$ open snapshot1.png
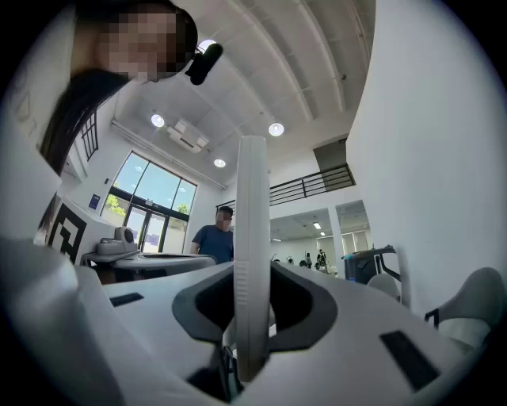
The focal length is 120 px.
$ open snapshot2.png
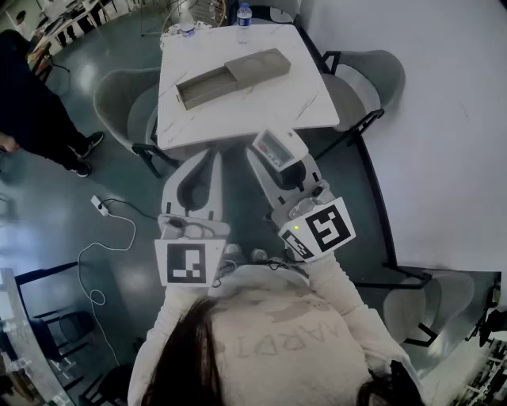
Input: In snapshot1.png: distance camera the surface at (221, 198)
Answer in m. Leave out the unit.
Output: 6.53
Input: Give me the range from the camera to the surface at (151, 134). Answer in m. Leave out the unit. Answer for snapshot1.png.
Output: 3.77
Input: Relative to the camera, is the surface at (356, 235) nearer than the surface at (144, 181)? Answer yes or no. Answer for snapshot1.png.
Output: no
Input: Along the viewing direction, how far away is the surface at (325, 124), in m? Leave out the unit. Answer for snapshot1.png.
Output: 3.95
